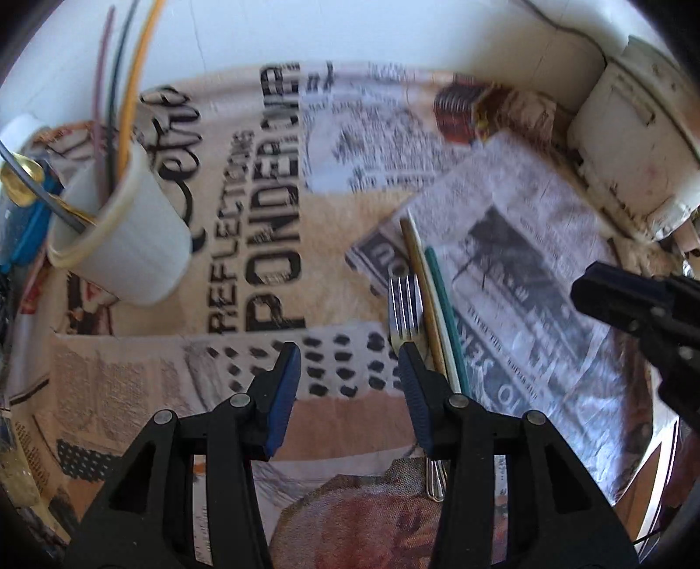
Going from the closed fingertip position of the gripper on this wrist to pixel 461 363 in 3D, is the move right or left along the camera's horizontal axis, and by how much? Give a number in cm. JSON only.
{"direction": "right", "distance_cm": 7.3}

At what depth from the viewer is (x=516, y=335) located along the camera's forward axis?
0.175 metres

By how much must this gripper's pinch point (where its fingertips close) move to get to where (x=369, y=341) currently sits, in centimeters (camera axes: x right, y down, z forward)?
(1.3, 0.3, 3.9)

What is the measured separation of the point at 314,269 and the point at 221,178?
129 mm

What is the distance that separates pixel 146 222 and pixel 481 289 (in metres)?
0.231

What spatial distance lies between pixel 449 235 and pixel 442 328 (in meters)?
0.079

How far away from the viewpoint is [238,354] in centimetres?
15.9

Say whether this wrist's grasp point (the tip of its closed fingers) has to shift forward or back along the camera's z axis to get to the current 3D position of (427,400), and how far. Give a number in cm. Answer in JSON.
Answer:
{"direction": "back", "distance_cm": 5.1}

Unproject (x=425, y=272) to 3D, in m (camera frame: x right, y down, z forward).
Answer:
(0.052, -0.006, 0.183)

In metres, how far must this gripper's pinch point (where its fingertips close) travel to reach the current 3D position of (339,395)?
0.044

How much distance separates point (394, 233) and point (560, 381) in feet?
0.627

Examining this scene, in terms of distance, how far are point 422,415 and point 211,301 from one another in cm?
15.5

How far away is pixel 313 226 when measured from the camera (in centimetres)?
19.8

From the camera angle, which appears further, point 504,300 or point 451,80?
point 451,80

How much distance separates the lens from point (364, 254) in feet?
0.627

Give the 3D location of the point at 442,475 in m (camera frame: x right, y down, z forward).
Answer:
(0.060, 0.127, 0.135)

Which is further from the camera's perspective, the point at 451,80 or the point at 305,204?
the point at 451,80

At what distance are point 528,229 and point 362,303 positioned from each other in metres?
0.180

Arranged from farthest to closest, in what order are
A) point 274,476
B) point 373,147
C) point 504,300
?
point 373,147, point 504,300, point 274,476

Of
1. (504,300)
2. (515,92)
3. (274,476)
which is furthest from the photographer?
(515,92)

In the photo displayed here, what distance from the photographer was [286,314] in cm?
17.2

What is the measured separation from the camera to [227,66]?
0.673 feet

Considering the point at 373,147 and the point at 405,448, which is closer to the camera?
the point at 405,448

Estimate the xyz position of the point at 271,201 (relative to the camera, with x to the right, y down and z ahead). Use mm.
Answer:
(-64, -65, 205)

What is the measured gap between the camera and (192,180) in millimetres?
211

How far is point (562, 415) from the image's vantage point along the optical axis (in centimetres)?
15.2

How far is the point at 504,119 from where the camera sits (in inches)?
11.06
